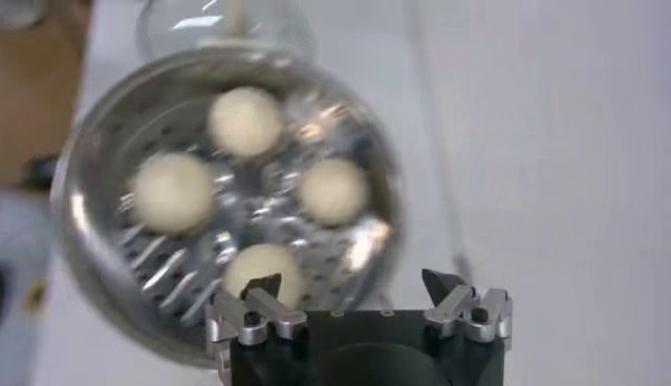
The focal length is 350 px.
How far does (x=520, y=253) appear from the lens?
0.63m

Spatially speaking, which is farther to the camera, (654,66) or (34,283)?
(654,66)

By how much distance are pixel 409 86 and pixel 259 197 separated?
44.8 cm

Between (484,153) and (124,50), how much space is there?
26.10 inches

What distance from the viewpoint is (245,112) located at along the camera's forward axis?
0.35 m

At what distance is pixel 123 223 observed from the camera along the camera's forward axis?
0.33 metres

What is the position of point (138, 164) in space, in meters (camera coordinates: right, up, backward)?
(-0.205, 0.036, -0.352)

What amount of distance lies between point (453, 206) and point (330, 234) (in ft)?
1.07

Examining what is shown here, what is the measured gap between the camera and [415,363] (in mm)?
127

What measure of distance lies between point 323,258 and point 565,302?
1.661 feet

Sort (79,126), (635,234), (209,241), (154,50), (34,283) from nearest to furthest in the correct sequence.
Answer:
(79,126) → (209,241) → (154,50) → (635,234) → (34,283)

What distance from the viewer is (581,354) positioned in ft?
1.94

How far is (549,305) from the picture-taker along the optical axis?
0.61m

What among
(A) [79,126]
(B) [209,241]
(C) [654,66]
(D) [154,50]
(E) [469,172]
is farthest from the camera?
(C) [654,66]

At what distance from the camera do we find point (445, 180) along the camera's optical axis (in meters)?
0.64

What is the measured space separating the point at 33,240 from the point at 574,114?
1.34 metres

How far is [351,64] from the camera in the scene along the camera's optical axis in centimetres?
66.4

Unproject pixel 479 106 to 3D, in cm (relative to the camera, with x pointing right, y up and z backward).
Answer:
(29.6, 19.5, -72.1)

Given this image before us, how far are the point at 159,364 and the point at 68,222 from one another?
0.25m

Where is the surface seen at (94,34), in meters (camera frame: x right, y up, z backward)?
(-0.386, 0.262, -0.542)

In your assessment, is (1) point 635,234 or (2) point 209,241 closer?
(2) point 209,241

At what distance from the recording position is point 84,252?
0.898 ft

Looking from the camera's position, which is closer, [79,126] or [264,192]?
[79,126]
